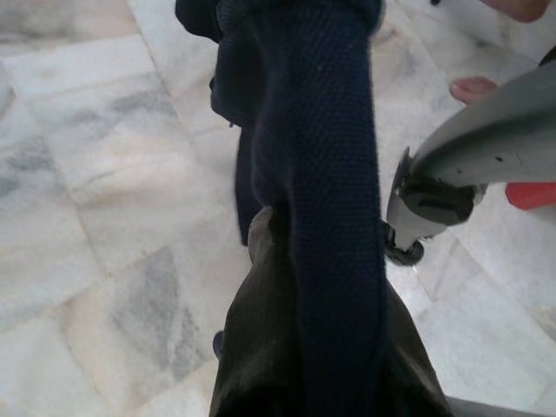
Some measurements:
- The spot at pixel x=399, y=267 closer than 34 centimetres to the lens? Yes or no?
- No
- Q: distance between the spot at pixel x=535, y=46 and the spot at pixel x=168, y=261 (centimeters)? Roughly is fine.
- 110 centimetres
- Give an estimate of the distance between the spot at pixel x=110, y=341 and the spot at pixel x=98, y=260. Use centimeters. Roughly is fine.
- 16 centimetres
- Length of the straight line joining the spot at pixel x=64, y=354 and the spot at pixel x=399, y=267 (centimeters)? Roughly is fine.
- 70 centimetres
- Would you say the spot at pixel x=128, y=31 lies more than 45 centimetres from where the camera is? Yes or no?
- Yes
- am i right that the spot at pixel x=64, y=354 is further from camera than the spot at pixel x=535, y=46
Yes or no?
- No
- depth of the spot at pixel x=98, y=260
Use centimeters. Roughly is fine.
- 70 centimetres
